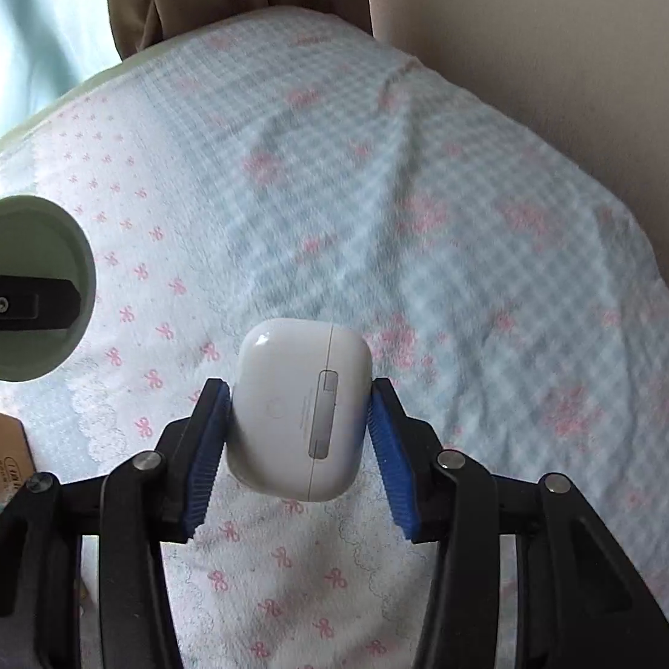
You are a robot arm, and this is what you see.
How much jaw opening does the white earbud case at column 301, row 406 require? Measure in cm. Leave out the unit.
4.1
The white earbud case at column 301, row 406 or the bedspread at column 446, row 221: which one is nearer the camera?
white earbud case
